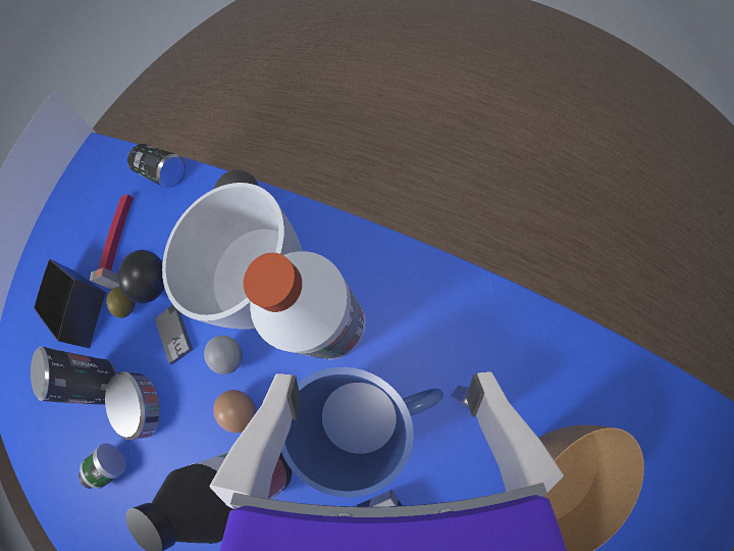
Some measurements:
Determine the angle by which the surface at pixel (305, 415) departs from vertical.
6 degrees
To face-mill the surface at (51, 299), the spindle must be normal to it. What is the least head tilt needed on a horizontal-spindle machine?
0 degrees
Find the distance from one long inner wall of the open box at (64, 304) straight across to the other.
4 in
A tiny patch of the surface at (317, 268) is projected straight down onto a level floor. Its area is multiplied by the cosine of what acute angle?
53 degrees
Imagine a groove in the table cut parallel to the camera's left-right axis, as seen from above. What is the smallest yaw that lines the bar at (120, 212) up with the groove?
90 degrees
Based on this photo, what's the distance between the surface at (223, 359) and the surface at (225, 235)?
5 in
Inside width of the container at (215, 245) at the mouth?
5 in
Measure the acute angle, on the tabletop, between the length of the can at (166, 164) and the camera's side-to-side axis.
28 degrees
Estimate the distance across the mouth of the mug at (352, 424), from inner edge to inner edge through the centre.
3 in
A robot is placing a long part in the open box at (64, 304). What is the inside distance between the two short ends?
6 in
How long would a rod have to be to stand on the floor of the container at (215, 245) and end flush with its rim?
3 in
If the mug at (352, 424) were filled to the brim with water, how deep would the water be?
3 in
